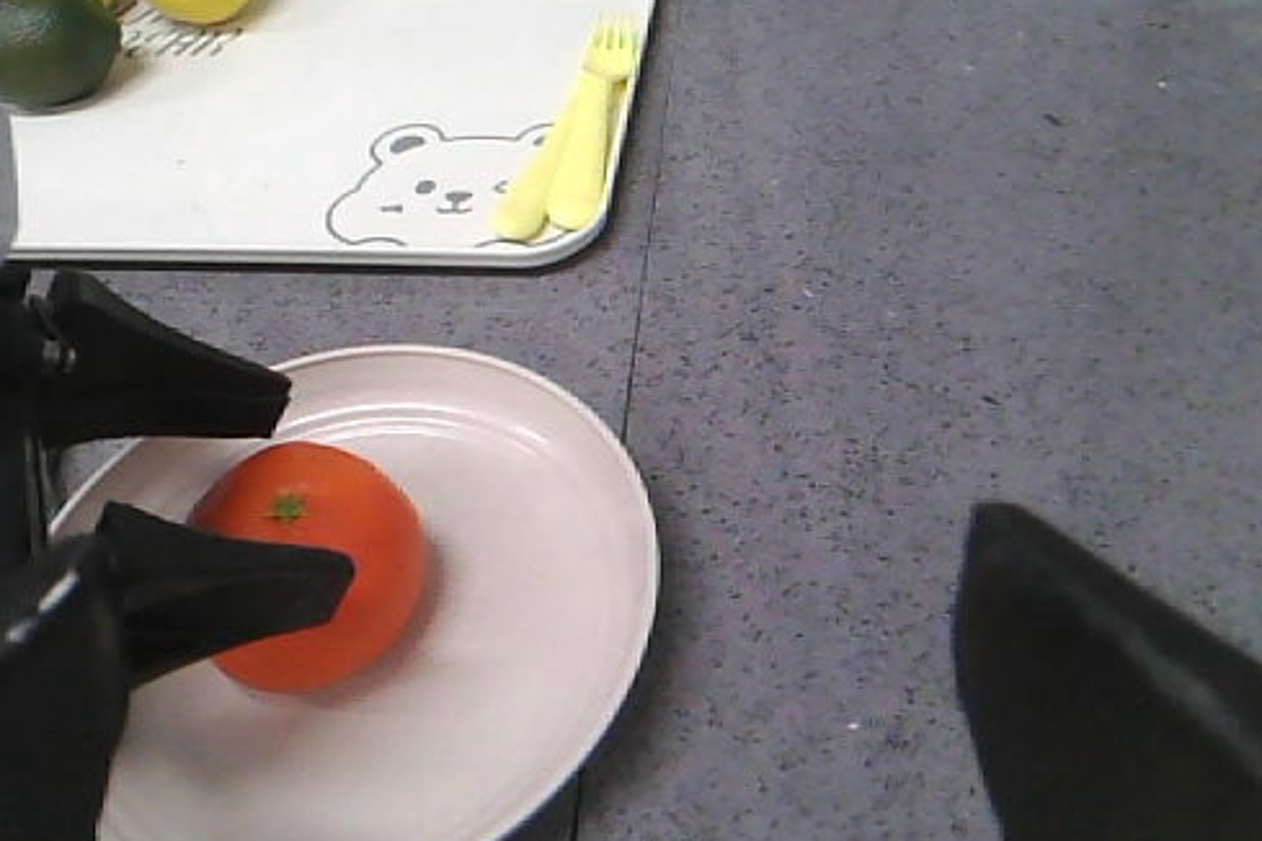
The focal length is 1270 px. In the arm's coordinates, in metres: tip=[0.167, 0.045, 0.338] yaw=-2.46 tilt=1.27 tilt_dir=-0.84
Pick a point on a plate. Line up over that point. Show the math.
Plate: pixel (339, 798)
Spot straight below the gripper: below the image
Gap right in the image ≈ -0.099 m
Gap up in the image ≈ 0.115 m
Image right, in the arm's axes = (cos(yaw), sin(yaw)) = (cos(-2.46), sin(-2.46)) = (-0.777, -0.630)
Image up, in the arm's axes = (-sin(yaw), cos(yaw)) = (0.630, -0.777)
Move = gap right × image right + gap up × image up = -0.099 × (-0.777, -0.630) + 0.115 × (0.630, -0.777) = (0.149, -0.027) m
Goal = tip + move = (0.167, 0.045) + (0.149, -0.027) = (0.316, 0.018) m
Length of the move = √(0.149² + (-0.027)²) = 0.151 m
Lined up before moving (within 0.02 m)? 0.151 ≥ 0.02, so no
